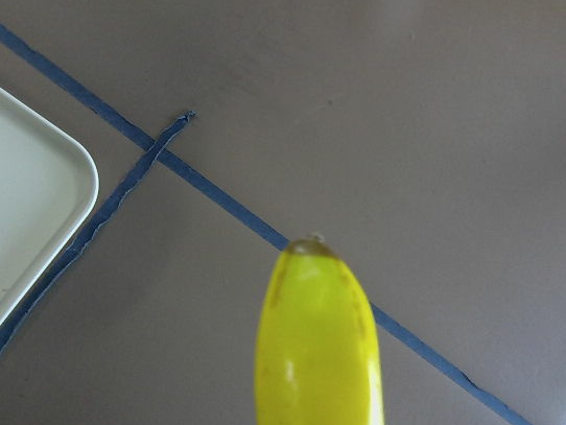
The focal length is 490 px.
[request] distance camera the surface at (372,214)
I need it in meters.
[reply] Around 0.373 m
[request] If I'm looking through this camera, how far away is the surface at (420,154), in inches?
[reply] Around 15.3 in
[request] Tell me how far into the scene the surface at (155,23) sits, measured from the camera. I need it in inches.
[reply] Around 13.5 in
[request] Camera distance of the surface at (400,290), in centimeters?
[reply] Around 37.3 cm
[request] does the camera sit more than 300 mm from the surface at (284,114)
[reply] Yep
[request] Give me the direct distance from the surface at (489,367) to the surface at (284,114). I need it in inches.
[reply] Around 10.1 in
